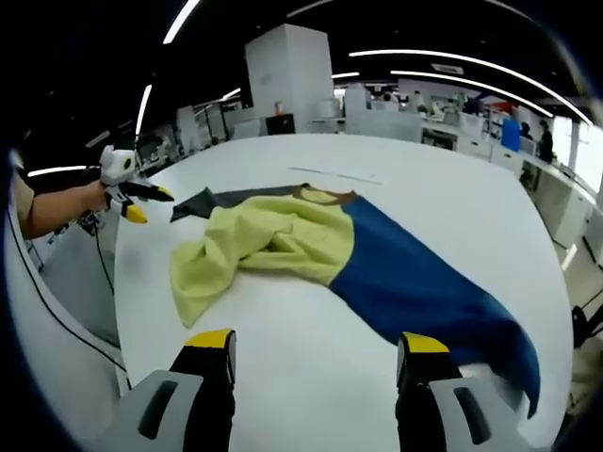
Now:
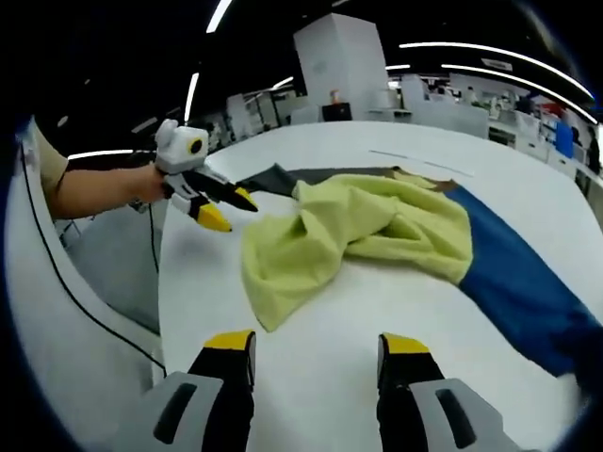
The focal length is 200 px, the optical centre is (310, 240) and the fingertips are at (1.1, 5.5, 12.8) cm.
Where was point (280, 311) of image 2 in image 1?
[194, 313]
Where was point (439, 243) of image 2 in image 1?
[313, 253]
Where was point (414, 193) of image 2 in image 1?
[309, 210]
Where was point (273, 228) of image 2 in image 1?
[190, 250]
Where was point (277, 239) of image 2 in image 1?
[192, 259]
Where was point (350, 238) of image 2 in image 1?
[239, 256]
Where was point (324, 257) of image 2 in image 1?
[219, 272]
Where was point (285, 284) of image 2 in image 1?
[195, 293]
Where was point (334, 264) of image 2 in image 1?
[227, 276]
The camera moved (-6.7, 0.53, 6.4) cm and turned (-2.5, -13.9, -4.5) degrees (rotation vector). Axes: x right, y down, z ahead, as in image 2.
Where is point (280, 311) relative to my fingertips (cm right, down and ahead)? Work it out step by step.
In image 1: (194, 313)
Lens distortion: too large to triangulate
Depth by eye ≈ 16.4 cm
Right of the camera ≈ -2.6 cm
Down from the camera ≈ 6.2 cm
From the fingertips = (right, down, depth) − fingertips = (-2.6, 6.2, 16.4) − (1.1, 5.5, 12.8) = (-3.7, 0.7, 3.6) cm
Between the fingers? no
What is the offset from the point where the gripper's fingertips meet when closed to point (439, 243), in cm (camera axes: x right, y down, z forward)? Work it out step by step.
In image 1: (313, 253)
Lens distortion: too large to triangulate
Depth by eye ≈ 17.0 cm
Right of the camera ≈ 12.8 cm
Down from the camera ≈ 0.3 cm
From the fingertips = (right, down, depth) − fingertips = (12.8, 0.3, 17.0) − (1.1, 5.5, 12.8) = (11.7, -5.2, 4.2) cm
Between the fingers? no
